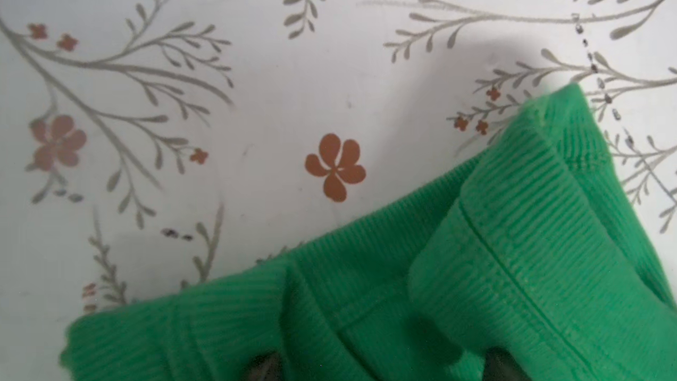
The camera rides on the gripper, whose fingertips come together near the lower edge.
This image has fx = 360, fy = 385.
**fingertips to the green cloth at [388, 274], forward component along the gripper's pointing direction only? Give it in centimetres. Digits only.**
1.3

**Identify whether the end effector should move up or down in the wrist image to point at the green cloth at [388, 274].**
up

